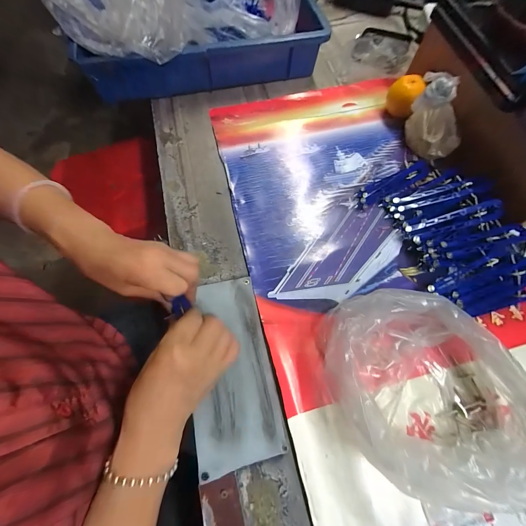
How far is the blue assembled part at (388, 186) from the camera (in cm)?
36.9
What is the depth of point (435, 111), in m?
0.344
